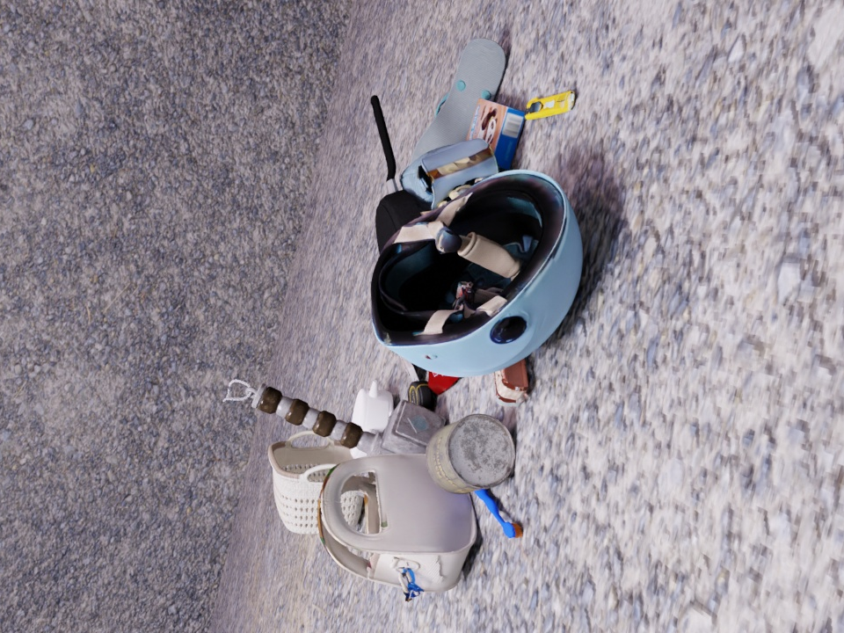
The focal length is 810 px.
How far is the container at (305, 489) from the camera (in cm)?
156.5
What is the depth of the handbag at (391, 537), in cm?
105.1
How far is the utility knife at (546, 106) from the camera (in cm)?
108.2
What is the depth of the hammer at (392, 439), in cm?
121.9
